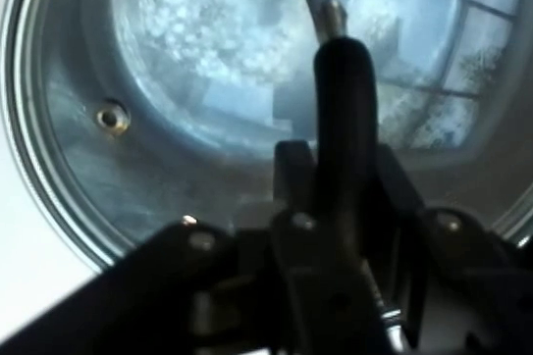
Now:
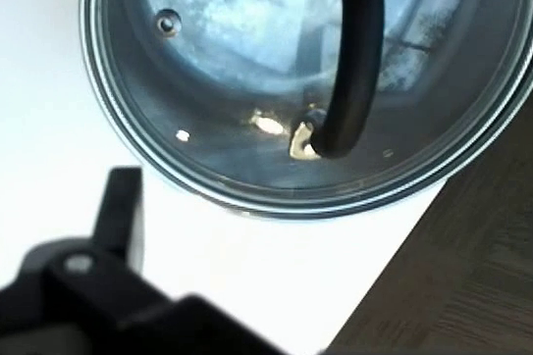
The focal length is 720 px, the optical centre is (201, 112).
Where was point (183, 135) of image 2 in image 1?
hidden
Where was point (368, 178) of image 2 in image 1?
hidden
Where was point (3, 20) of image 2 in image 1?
out of view
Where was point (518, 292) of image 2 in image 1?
out of view
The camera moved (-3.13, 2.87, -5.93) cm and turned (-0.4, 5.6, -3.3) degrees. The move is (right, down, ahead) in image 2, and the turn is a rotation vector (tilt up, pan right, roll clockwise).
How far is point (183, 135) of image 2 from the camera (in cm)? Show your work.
Same point in image 1: hidden, so can't triangulate
Depth by eye ≈ 28.6 cm
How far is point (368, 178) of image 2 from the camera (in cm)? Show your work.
Same point in image 1: hidden, so can't triangulate
Depth by eye ≈ 29.3 cm
